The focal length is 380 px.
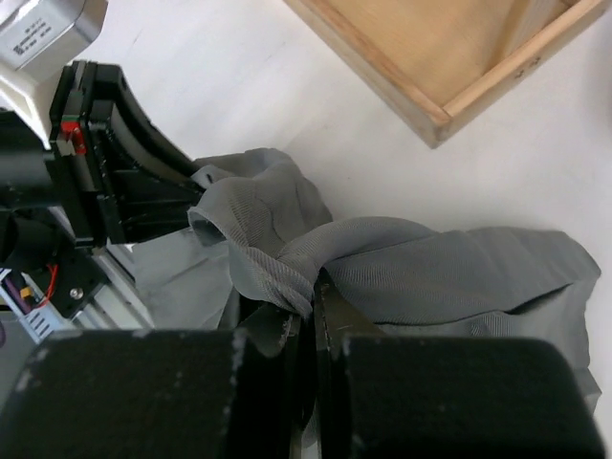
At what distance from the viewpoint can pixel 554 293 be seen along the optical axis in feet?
1.03

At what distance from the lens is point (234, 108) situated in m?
0.46

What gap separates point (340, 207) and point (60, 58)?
0.30 meters

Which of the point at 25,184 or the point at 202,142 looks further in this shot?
the point at 202,142

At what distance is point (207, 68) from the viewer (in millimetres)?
483

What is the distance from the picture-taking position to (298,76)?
457 millimetres

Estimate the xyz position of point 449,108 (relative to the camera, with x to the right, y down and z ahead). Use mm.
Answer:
(132, -126, 360)

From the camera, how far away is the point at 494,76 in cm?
35.9

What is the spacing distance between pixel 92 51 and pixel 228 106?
24.1 cm

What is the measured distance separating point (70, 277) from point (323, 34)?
431 millimetres

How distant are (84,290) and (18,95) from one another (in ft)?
1.13

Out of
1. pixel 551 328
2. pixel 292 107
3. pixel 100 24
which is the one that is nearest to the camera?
pixel 100 24

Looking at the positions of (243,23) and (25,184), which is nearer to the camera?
(25,184)

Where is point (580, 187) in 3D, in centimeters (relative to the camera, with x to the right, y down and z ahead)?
(27.1, -5.2, 37.6)

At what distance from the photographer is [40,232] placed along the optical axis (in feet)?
1.46

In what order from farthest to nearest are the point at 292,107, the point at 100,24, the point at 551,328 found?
the point at 292,107
the point at 551,328
the point at 100,24

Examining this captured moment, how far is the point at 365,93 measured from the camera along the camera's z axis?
43.7 centimetres

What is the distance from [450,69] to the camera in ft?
1.37

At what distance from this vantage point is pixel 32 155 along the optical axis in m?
0.20

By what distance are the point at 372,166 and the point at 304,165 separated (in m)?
0.08

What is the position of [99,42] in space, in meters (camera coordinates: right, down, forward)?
(-0.308, -0.282, 0.523)

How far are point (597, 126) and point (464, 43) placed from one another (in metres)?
0.17
